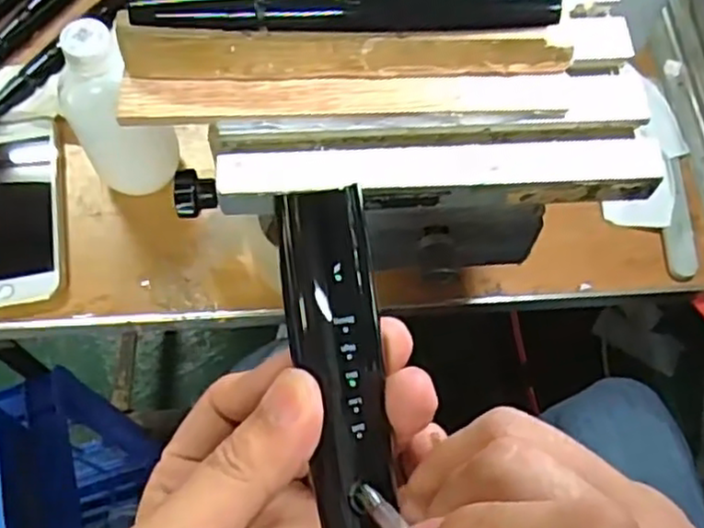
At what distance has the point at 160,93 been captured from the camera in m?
0.32

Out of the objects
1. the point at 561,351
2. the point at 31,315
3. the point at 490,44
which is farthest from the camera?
the point at 561,351

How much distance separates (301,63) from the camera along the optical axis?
311mm

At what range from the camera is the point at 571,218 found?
54.2cm

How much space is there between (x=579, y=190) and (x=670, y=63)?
1.272 ft

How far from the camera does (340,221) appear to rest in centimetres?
20.6

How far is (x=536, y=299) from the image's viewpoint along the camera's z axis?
52.5 centimetres

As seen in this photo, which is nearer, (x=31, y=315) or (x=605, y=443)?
(x=31, y=315)

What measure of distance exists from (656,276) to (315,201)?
399mm

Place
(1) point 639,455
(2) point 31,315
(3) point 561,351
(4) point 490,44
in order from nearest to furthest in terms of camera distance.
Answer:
(4) point 490,44, (2) point 31,315, (1) point 639,455, (3) point 561,351

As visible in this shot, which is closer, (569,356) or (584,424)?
(584,424)

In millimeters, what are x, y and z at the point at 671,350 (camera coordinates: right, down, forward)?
(523, 142, 1184)

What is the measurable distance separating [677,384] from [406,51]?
1.05 m

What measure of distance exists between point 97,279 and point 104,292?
13 mm

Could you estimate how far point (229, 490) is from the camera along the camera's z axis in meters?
0.20

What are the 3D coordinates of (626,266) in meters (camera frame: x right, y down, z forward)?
(0.203, 0.002, 0.535)

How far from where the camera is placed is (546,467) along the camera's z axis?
6.89 inches

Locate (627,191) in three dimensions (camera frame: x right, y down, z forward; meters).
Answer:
(0.119, -0.031, 0.312)

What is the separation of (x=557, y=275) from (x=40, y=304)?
37.4cm

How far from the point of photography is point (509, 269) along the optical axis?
52.4 cm

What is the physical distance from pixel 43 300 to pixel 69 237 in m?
0.05

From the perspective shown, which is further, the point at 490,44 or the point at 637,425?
the point at 637,425

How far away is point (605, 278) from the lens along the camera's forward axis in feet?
1.74
